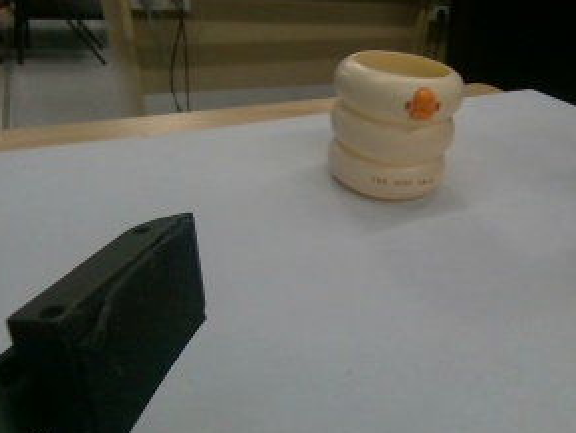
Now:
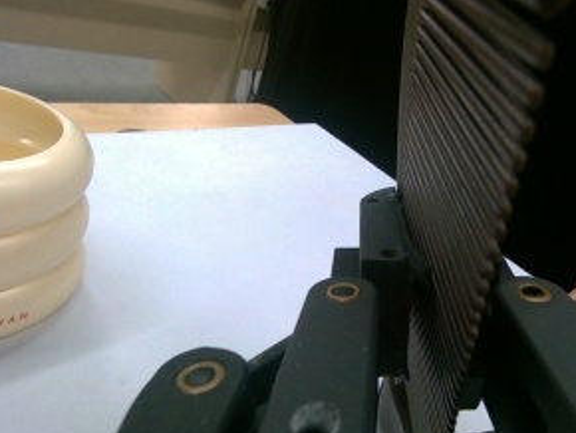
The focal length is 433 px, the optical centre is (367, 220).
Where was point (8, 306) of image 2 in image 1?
[430, 172]
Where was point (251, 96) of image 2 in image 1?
hidden
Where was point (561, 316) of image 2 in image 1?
on the gripper
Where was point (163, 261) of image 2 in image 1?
[475, 169]
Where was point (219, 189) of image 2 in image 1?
[485, 132]
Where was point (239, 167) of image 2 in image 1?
[491, 120]
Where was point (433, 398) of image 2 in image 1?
on the gripper
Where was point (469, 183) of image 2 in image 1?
on the gripper
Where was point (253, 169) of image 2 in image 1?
[501, 120]
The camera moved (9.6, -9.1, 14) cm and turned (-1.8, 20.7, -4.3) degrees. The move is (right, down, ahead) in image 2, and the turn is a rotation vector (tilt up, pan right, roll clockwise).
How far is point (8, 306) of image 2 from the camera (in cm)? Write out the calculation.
In image 1: (430, 172)
Lens distortion: small
With the camera's turn undone = (430, 172) rotated by (1.8, -20.7, 4.3) degrees = (276, 156)
Disparity in x = 276 - 8 = 268 px
Pixels from centre = 276 - 367 = -91 px
Depth = (focal length * move right - pixels from centre * move ahead) / disparity = (433 * 9.6 - (-91) * 14) / 268 = (4156.8 - (-1274)) / 268 = 5430.8 / 268 = 20.3 cm
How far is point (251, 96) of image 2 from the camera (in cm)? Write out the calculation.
In image 1: hidden, so can't triangulate
Depth: about 190.8 cm
